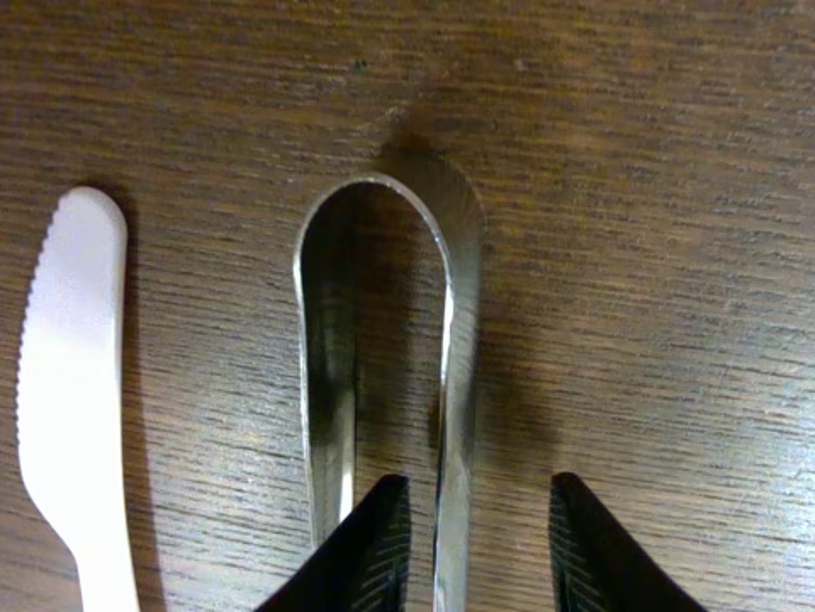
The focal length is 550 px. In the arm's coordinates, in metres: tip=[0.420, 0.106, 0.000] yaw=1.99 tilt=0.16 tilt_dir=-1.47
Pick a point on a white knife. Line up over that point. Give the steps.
White knife: at (68, 359)
Spot straight below the gripper: (486, 467)
Gap right in the picture ≈ -0.079 m
Gap up in the picture ≈ 0.018 m
Picture right, in the arm's axes = (cos(yaw), sin(yaw)) = (cos(1.99), sin(1.99)) = (-0.407, 0.913)
Picture up, in the arm's axes = (-sin(yaw), cos(yaw)) = (-0.913, -0.407)
Move = gap right × picture right + gap up × picture up = -0.079 × (-0.407, 0.913) + 0.018 × (-0.913, -0.407) = (0.016, -0.079) m
Goal = tip + move = (0.420, 0.106) + (0.016, -0.079) = (0.436, 0.027) m
Length of the move = √(0.016² + (-0.079)²) = 0.081 m
Lined up already (within 0.02 m)? 0.081 ≥ 0.02, so no
